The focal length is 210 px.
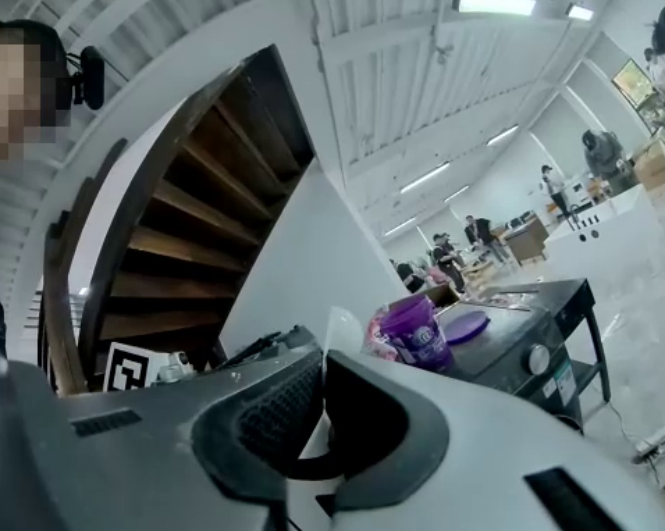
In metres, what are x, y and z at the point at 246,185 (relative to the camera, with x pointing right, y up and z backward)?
(-0.682, 0.634, -1.519)

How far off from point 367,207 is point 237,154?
3.419m

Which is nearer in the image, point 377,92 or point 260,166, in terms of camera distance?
point 260,166

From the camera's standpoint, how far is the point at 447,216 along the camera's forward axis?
436.1 cm

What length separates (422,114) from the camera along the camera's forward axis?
2.299 meters

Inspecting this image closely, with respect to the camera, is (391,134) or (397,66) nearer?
(397,66)

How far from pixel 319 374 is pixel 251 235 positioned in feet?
6.159

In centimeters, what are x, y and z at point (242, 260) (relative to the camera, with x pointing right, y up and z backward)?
(-87.7, 4.0, -194.8)

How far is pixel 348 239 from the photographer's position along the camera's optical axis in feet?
6.434

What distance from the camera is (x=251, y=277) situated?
195.4cm

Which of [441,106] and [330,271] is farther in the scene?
[441,106]

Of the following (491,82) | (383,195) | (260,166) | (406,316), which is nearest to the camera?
(406,316)

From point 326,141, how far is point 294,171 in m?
0.431

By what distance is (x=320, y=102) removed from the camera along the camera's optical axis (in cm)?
127.6

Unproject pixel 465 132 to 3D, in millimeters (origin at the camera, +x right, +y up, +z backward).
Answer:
(2477, 2388, -3061)

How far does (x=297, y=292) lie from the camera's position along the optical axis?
6.246 feet

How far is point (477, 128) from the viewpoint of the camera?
309.1 cm

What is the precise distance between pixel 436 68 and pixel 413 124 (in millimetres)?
871

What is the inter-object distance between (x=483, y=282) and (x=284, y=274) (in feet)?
14.483

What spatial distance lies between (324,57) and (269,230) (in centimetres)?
149.4

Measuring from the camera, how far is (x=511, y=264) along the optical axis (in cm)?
374.3

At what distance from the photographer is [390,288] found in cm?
187.6

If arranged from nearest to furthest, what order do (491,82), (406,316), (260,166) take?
(406,316) → (260,166) → (491,82)
